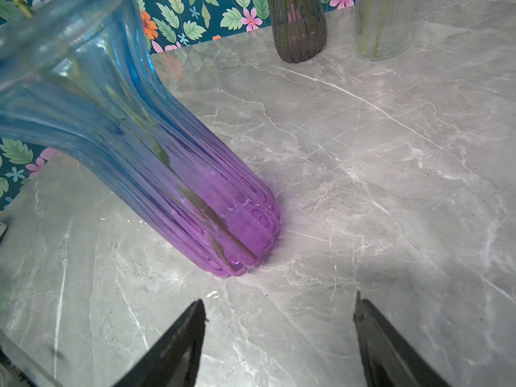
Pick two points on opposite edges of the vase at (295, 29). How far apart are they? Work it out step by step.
Real span ≈ 9.8 cm
Opposite edges: (273, 32), (326, 26)
Apparent span = √((326 − 273)² + (32 − 26)²) = 53 px
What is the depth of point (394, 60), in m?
0.339
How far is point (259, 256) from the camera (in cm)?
21.6
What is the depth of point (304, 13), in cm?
36.1
